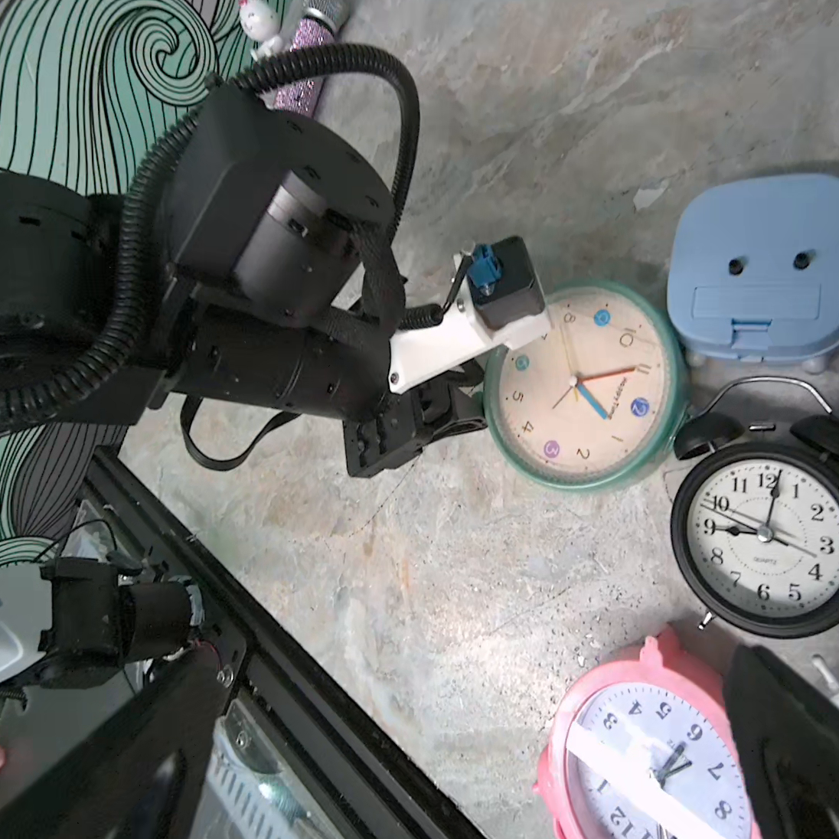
Operator: I want to touch the pink clock @ column 641, row 781. How should I move, in my own frame in m?
Robot: Right: 0.085 metres / down: 0.186 metres / forward: 0.082 metres
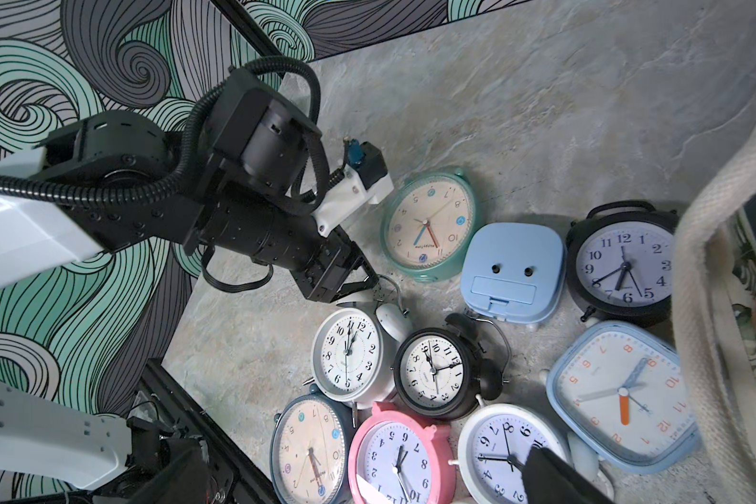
Operator: I want to touch the pink clock. How should I move, in my own frame in m?
Robot: Right: 0.042 metres / down: 0.215 metres / forward: 0.142 metres
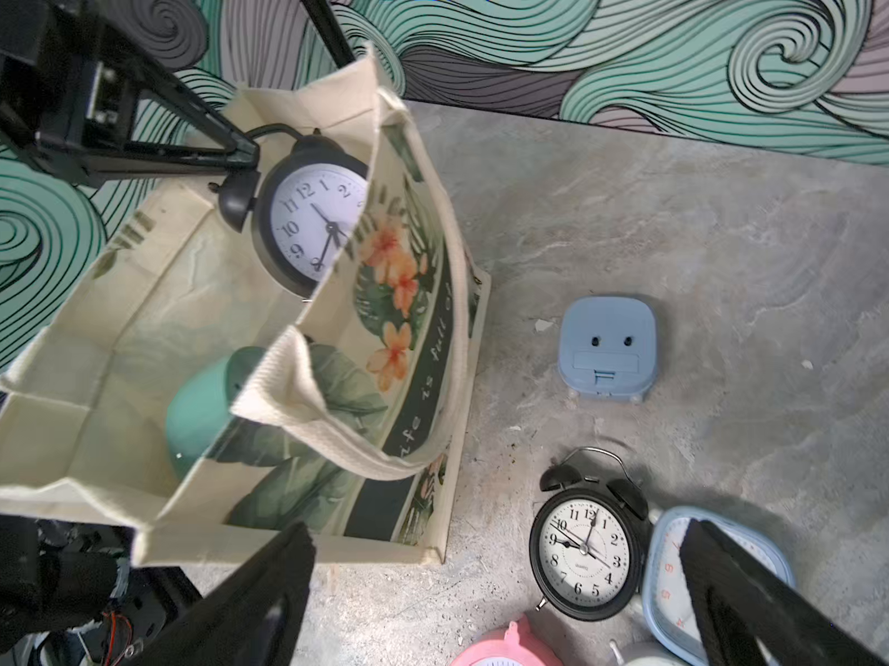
Operator: I want to touch the alarm clock @ column 587, row 553. How should I move, in my own frame in m?
Robot: Right: 0.071 metres / down: 0.181 metres / forward: 0.121 metres
